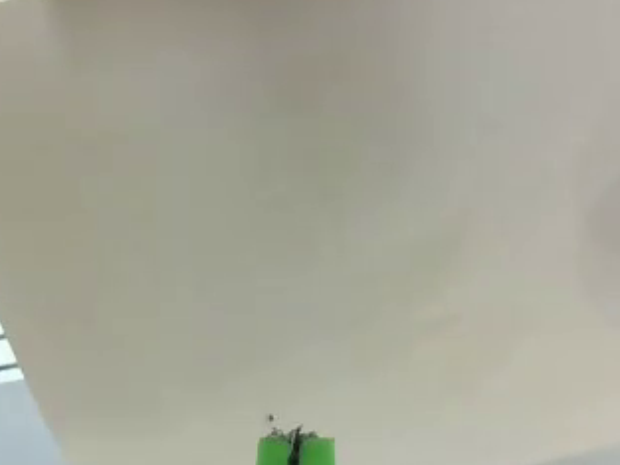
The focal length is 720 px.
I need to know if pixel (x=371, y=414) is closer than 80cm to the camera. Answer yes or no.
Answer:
yes
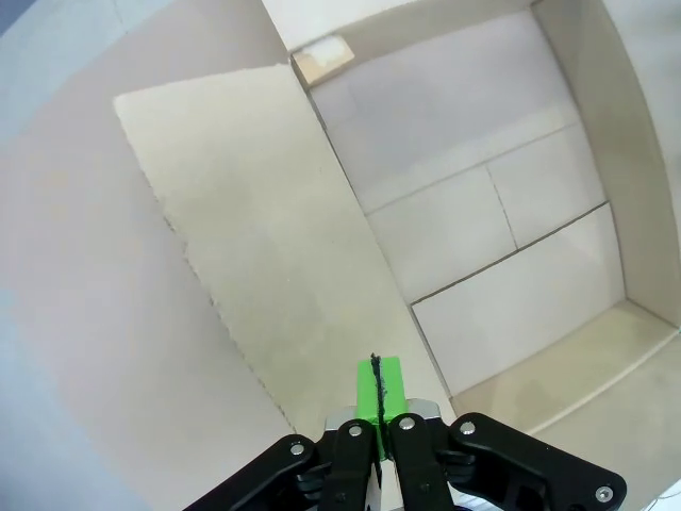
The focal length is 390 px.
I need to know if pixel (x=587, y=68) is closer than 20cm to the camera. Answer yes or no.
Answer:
no
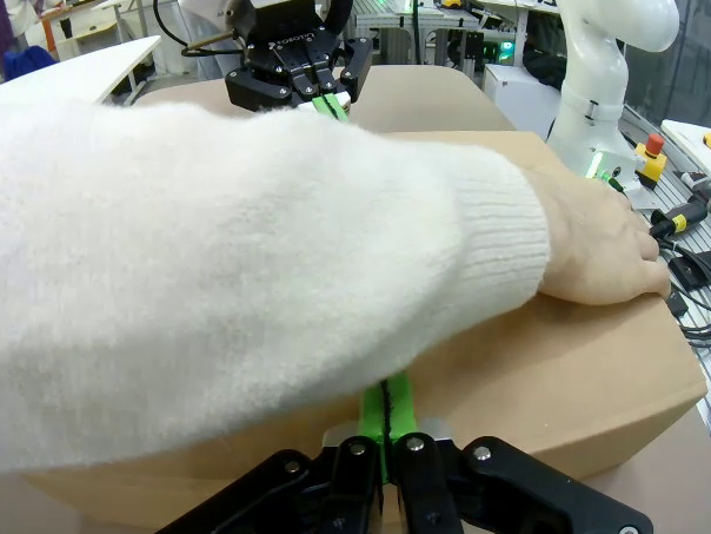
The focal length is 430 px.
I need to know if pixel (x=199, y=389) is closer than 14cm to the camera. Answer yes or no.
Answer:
yes
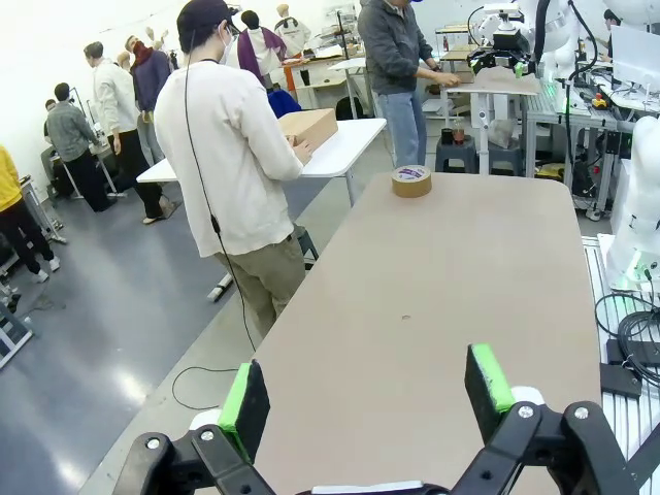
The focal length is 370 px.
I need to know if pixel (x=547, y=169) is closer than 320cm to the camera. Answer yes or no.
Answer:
yes
